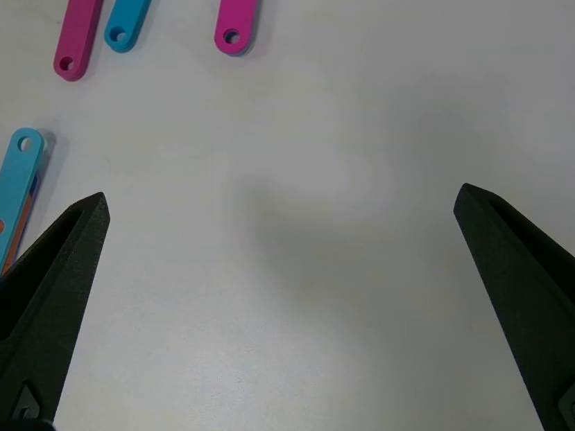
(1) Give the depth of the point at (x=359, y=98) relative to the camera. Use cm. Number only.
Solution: 25
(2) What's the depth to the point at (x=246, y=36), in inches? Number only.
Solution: 10
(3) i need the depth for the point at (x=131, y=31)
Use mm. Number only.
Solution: 257
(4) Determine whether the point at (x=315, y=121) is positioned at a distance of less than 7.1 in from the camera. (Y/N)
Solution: N
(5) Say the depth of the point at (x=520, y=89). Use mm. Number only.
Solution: 248
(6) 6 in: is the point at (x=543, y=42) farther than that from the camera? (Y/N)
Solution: Y
